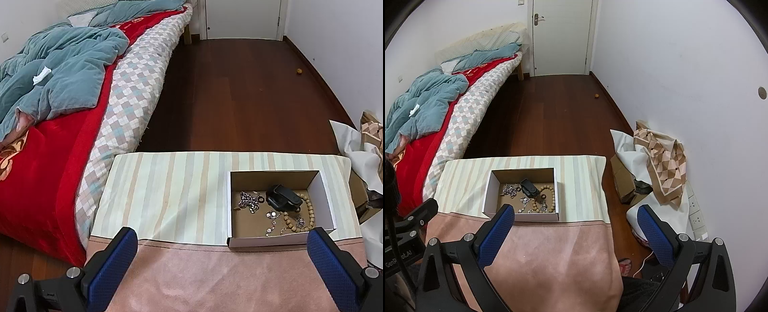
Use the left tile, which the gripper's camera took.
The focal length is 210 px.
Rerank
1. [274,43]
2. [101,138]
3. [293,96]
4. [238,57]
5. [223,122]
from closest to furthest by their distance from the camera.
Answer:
[101,138]
[223,122]
[293,96]
[238,57]
[274,43]

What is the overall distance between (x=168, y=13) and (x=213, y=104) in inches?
32.19

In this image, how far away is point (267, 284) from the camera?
0.941 ft

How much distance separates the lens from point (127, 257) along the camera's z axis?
97 mm

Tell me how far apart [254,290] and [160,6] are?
6.056ft

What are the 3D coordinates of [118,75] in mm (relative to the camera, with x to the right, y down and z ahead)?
(-277, -300, 698)

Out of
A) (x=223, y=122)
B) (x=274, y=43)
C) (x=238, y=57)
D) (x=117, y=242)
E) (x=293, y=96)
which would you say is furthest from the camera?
(x=274, y=43)

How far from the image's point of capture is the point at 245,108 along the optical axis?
4.038ft

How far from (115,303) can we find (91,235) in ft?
0.500

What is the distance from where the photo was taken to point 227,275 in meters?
0.309

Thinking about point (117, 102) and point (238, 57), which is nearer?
point (117, 102)

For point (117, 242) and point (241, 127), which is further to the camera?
point (241, 127)

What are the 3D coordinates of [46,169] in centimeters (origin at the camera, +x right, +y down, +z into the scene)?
(-37.6, 2.6, 43.4)

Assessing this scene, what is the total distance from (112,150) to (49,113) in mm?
354

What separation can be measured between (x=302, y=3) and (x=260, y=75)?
0.923 meters

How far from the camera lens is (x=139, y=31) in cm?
102.3

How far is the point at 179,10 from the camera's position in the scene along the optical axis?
136.0 centimetres

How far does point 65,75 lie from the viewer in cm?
59.2

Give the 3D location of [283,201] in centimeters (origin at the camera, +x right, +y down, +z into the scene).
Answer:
(17.7, 8.9, 36.6)

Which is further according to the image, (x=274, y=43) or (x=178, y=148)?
(x=274, y=43)

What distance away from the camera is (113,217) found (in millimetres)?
404

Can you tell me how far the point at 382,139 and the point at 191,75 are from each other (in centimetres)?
136.7

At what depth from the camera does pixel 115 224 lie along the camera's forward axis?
394 millimetres
